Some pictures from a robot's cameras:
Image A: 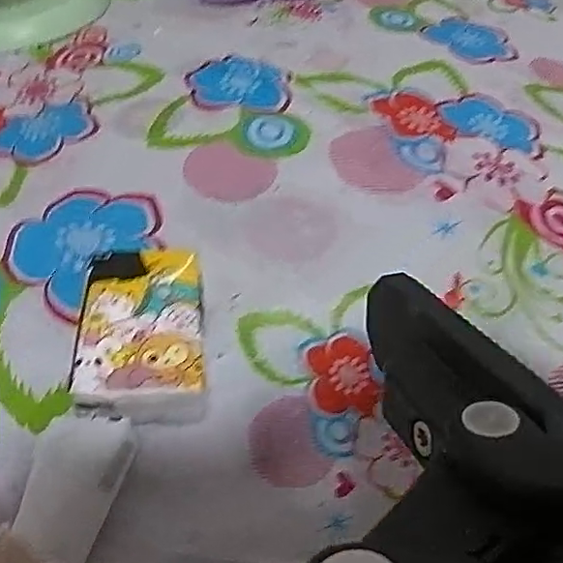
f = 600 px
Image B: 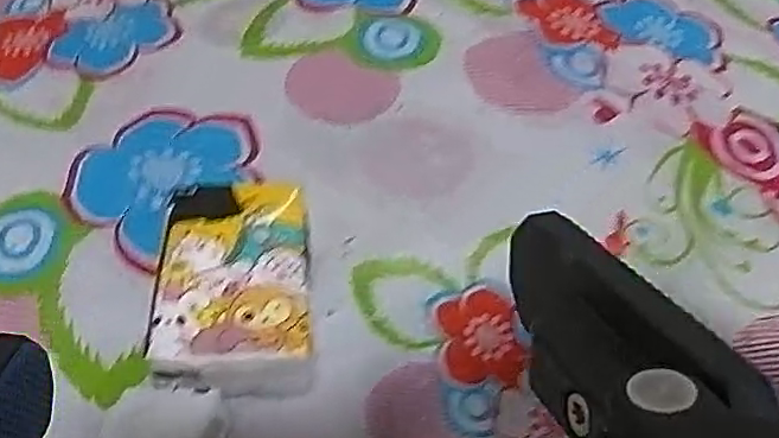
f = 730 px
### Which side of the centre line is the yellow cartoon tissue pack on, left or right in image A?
left

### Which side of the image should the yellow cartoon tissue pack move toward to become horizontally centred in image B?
right

